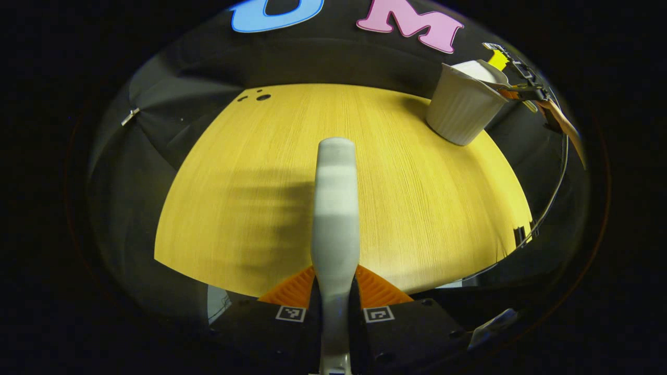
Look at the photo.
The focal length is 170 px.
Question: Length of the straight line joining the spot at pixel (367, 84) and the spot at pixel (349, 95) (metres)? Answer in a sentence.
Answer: It's about 0.137 m.

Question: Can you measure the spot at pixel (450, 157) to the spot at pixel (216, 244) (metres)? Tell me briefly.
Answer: Best guess: 0.567 m.

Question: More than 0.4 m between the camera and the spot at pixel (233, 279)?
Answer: No.

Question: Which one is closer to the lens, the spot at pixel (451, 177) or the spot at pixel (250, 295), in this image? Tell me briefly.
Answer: Going with the spot at pixel (250, 295).

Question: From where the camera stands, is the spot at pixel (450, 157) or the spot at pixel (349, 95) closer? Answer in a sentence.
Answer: The spot at pixel (450, 157) is the nearer one.

